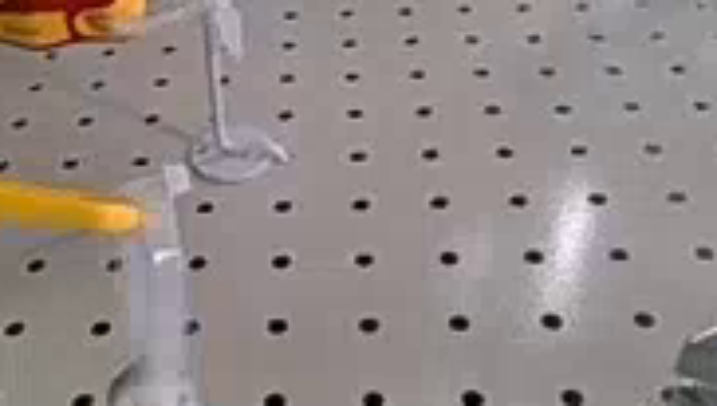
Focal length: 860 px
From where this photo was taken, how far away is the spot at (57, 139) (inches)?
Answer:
14 inches
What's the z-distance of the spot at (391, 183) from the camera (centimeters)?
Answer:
33 centimeters
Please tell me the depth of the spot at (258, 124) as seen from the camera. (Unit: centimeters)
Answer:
36 centimeters
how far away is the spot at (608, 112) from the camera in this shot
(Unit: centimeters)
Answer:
36 centimeters
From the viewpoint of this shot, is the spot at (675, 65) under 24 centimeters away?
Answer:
no
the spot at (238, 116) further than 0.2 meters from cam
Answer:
yes
